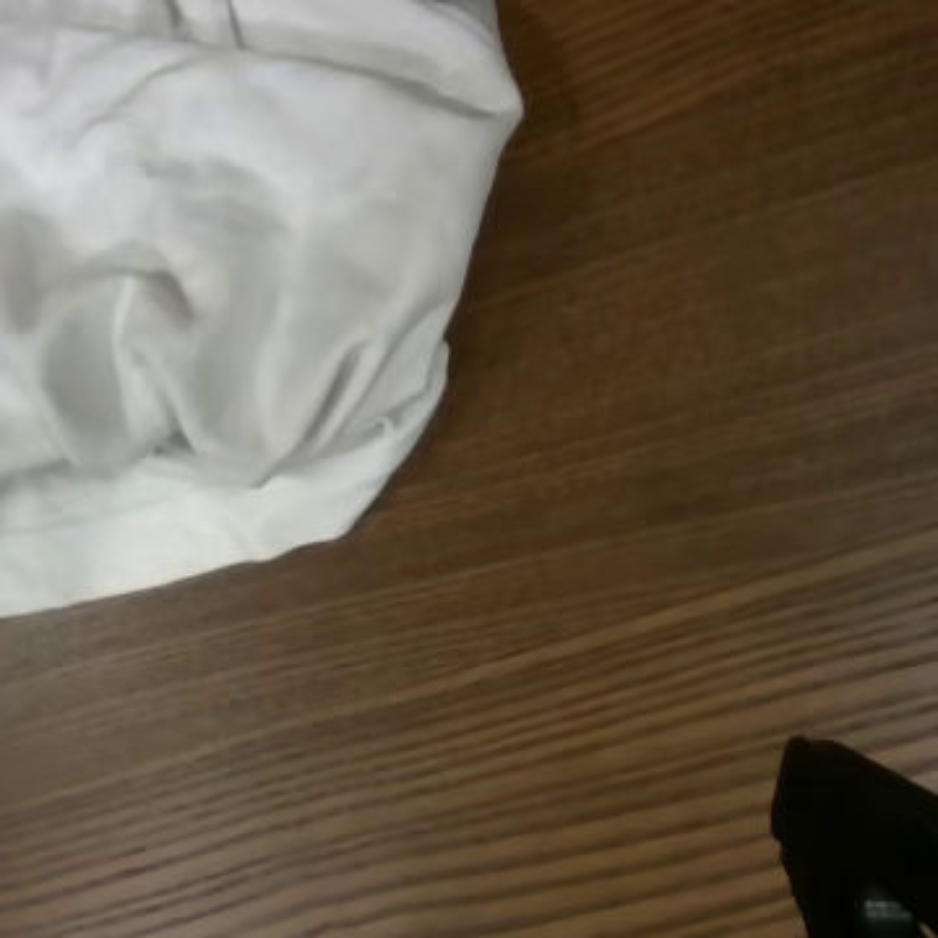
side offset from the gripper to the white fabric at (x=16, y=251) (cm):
left by 10
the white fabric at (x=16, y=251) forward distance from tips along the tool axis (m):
0.16
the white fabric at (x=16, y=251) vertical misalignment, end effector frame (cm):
up by 3
